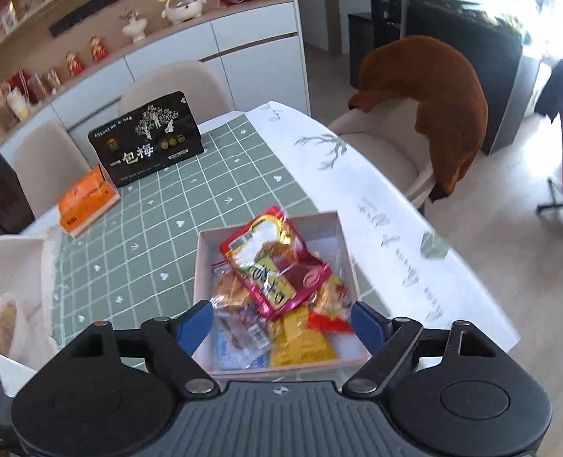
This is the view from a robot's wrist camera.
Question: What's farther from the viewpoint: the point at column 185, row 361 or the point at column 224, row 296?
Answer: point at column 224, row 296

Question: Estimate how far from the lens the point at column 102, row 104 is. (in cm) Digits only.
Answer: 102

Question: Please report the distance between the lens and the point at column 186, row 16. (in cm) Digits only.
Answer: 100

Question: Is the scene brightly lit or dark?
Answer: Brightly lit

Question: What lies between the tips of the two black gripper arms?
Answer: A box of packets

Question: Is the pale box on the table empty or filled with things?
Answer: Filled with packets

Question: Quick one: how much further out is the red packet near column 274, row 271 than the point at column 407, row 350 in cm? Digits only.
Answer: 27

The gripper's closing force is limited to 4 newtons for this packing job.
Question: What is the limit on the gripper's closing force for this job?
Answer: The closing force is limited to 4 newtons.

